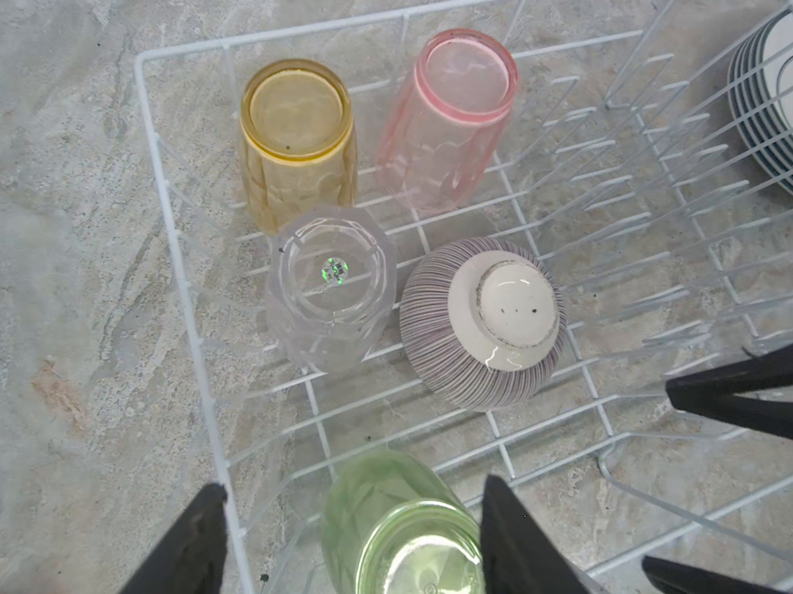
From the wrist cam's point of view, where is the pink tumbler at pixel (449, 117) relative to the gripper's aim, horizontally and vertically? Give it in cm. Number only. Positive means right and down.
[+6.3, -4.8]

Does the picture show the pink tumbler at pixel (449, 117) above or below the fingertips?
above

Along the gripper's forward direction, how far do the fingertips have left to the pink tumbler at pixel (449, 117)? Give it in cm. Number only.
19.2

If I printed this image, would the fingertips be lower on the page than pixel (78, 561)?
no

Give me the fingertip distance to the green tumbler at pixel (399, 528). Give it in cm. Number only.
10.4

